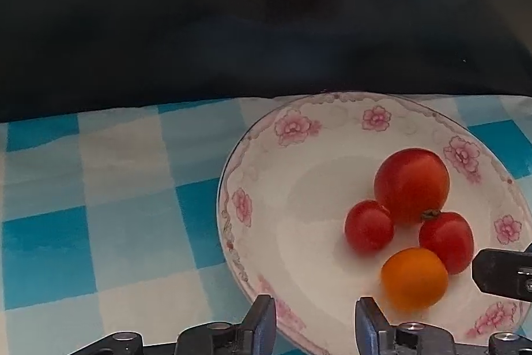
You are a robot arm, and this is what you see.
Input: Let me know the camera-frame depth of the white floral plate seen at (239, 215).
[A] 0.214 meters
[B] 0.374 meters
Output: [A] 0.214 meters
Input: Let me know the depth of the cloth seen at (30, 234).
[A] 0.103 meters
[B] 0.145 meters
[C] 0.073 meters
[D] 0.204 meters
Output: [D] 0.204 meters
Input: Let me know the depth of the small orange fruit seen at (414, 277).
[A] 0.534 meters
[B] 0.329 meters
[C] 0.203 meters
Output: [C] 0.203 meters
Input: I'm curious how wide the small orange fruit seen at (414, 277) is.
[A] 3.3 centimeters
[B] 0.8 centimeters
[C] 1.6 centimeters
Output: [A] 3.3 centimeters
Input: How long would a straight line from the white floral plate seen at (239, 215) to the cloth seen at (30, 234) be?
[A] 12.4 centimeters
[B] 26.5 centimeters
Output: [A] 12.4 centimeters
